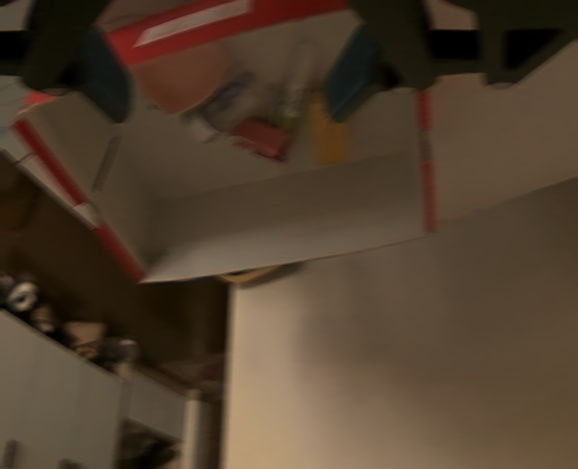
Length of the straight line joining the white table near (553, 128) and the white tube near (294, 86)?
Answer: 27.9 centimeters
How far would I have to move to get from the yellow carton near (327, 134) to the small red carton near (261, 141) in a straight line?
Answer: 5.6 centimeters
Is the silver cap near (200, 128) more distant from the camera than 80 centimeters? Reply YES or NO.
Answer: NO
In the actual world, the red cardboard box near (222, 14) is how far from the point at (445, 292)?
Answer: 100.9 centimeters
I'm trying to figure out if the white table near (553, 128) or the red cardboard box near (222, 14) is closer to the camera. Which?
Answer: the red cardboard box
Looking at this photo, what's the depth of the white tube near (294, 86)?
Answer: 35.0 centimeters
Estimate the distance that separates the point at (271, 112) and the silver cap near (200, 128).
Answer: 6.7 centimeters
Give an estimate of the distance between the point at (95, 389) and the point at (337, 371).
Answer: 157.9 centimeters
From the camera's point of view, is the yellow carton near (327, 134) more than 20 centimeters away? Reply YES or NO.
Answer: YES
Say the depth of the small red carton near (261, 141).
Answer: 37.3 centimeters
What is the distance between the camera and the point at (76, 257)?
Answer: 173.7 centimeters
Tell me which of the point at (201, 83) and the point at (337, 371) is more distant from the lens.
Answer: the point at (337, 371)
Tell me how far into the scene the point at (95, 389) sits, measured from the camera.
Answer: 211.2 centimeters
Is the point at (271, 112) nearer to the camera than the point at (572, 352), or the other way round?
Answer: the point at (271, 112)
